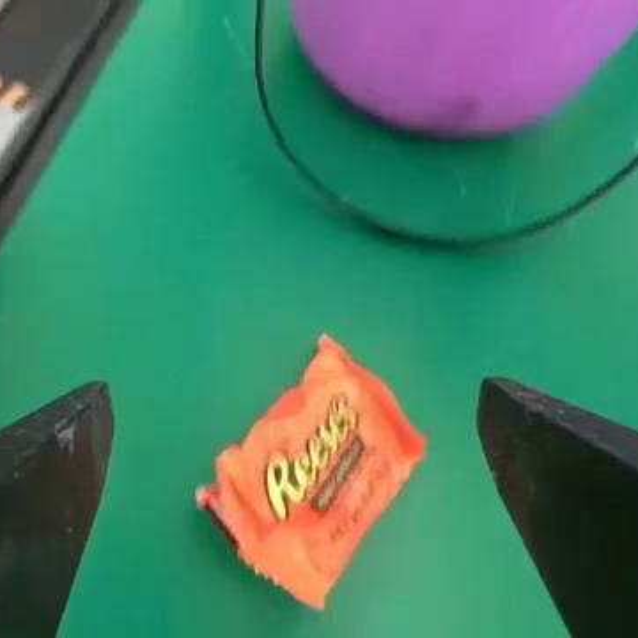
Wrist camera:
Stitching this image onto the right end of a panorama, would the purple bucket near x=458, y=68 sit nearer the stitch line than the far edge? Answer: no
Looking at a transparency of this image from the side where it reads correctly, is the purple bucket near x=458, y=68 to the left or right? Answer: right
